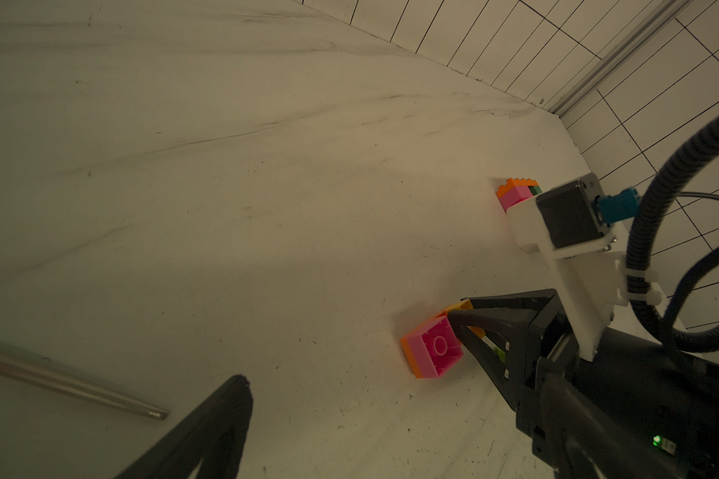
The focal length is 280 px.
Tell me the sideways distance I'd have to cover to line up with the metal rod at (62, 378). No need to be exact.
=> left: 16 cm
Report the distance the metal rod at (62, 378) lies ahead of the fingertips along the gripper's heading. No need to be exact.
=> 3 cm
